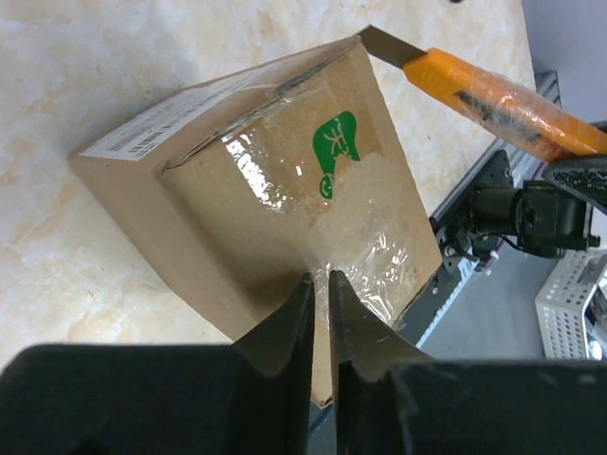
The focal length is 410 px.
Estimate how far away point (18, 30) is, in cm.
22.7
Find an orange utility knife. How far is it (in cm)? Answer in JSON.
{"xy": [503, 100], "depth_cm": 18.9}
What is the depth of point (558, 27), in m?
0.63
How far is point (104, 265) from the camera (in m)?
0.27
